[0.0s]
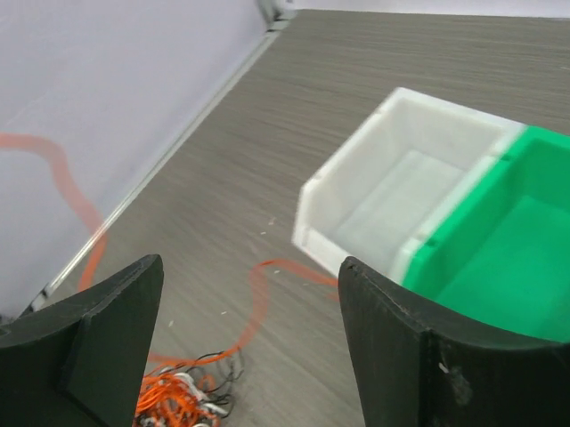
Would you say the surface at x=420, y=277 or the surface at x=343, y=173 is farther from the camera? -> The surface at x=343, y=173
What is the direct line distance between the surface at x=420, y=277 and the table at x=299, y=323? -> Around 13.5 cm
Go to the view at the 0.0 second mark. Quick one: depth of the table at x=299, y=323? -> Around 37.8 cm
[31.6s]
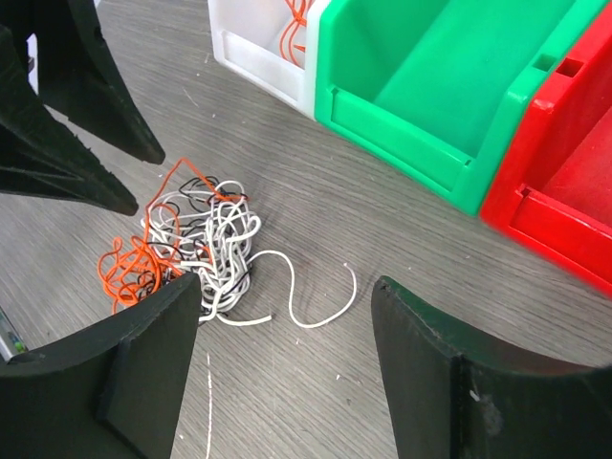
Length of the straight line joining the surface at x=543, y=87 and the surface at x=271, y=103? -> Around 21.4 cm
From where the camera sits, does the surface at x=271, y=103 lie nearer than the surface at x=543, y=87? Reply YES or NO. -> NO
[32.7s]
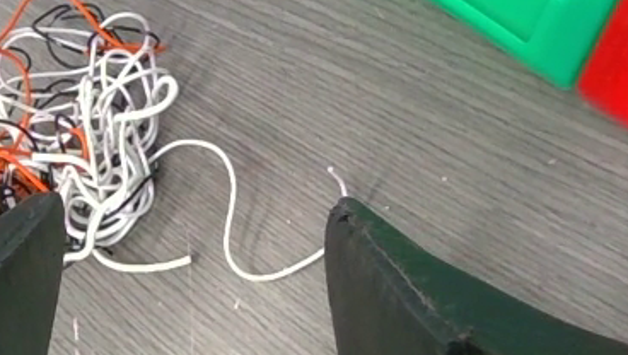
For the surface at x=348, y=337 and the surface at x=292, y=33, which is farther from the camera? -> The surface at x=292, y=33
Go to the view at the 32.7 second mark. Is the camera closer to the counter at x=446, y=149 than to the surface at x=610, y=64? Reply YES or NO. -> NO
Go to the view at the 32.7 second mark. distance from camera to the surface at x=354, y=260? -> Around 12.7 cm
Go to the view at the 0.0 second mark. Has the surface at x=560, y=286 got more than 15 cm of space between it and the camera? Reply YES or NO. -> YES
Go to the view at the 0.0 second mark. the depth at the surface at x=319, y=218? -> Around 38.9 cm
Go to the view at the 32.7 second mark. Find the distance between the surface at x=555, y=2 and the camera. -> Around 20.3 cm
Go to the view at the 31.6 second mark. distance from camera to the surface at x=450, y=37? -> Around 27.4 cm
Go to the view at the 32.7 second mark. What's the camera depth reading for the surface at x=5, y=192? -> Around 26.9 cm
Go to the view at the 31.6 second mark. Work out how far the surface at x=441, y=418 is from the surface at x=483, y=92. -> Around 22.6 cm
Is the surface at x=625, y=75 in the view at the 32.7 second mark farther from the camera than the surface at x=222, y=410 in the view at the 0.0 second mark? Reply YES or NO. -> NO
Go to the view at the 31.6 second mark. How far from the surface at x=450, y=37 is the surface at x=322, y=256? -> Around 16.6 cm
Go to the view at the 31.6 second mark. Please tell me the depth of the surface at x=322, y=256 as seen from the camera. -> Around 27.6 cm
